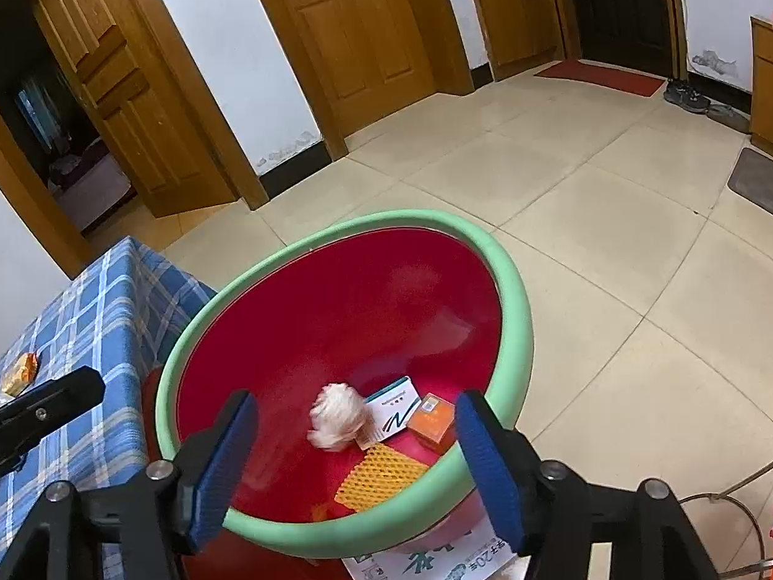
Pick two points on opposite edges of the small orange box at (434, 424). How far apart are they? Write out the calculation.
True size ≈ 4.7 cm
Edges: (424, 441), (450, 402)
Size in the image = √((450 - 424)² + (441 - 402)²) = 47 px
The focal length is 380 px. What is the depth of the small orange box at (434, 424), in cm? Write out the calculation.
Distance = focal length · true size / size in the image = 380 · 4.7 / 47 = 38.0 cm
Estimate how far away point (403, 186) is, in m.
1.36
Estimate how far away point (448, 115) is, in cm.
170.2
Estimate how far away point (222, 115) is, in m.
1.37
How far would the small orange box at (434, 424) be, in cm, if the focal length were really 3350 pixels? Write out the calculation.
Distance = focal length · true size / size in the image = 3350 · 4.7 / 47 = 335.0 cm
